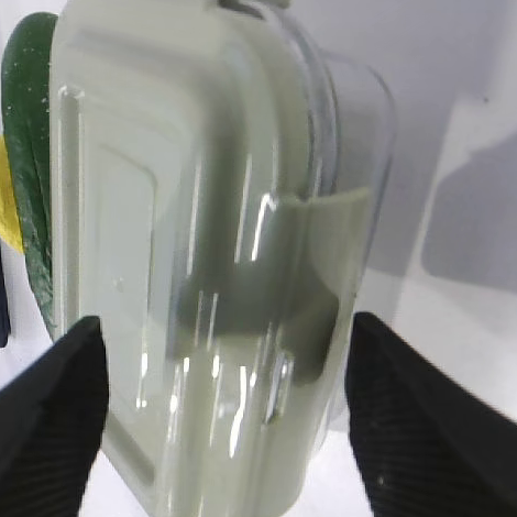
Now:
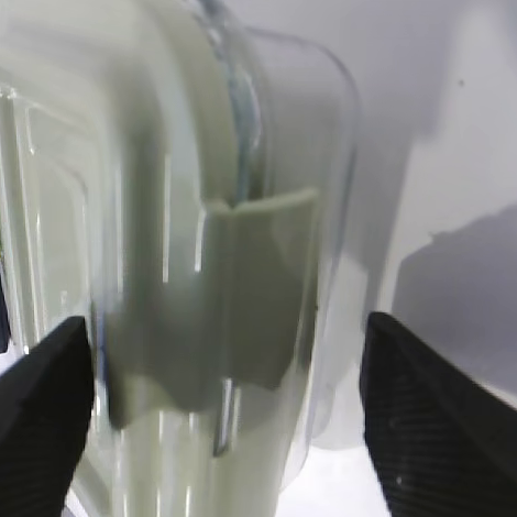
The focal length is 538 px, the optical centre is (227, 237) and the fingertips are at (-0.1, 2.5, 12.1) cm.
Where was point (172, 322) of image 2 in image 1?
[238, 296]
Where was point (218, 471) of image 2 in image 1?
[265, 436]
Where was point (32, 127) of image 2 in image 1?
[99, 121]
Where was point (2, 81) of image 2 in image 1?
[70, 82]
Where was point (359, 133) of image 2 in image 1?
[395, 143]
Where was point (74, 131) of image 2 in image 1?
[149, 130]
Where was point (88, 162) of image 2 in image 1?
[162, 158]
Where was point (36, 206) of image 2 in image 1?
[94, 197]
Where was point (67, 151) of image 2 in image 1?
[138, 148]
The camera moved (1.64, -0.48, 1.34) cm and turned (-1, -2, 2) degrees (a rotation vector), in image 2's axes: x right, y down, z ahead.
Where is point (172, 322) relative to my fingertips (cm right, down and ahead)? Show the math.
Same point in image 1: (238, 296)
Lens distortion: small
Corrected for the turn = (238, 296) rotated by (1, 2, -2) degrees = (259, 286)
Parallax in x = 259 - 172 = 87 px
Pixels from centre = 259 - 227 = 32 px
Depth = (focal length * move right - pixels from centre * move ahead) / parallax = (538 * 1.64 - 32 * 1.34) / 87 = (882.32 - 42.88) / 87 = 839.44 / 87 = 9.6 cm
Right of the camera = (x - centre x) * depth / focal length = (172 - 227) * 9.6 / 538 = -1.0 cm
Down from the camera = (y - centre y) * depth / focal length = (322 - 237) * 9.6 / 538 = 1.5 cm
From the fingertips = (right, down, depth) - fingertips = (-1.0, 1.5, 9.6) - (-0.1, 2.5, 12.1) = (-0.9, -1.0, -2.5) cm
Between the fingers? no
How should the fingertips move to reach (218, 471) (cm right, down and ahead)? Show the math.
Same point in image 1: (265, 436)
Lens distortion: small
Corrected for the turn = (265, 436) rotated by (1, 2, -2) degrees = (290, 424)
Parallax in x = 290 - 218 = 72 px
Pixels from centre = 290 - 227 = 63 px
Depth = (focal length * move right - pixels from centre * move ahead) / parallax = (538 * 1.64 - 63 * 1.34) / 72 = (882.32 - 84.42) / 72 = 797.9 / 72 = 11.1 cm
Right of the camera = (x - centre x) * depth / focal length = (218 - 227) * 11.1 / 538 = -0.2 cm
Down from the camera = (y - centre y) * depth / focal length = (471 - 237) * 11.1 / 538 = 4.8 cm
From the fingertips = (right, down, depth) - fingertips = (-0.2, 4.8, 11.1) - (-0.1, 2.5, 12.1) = (-0.1, 2.3, -1.0) cm
Between the fingers? maybe
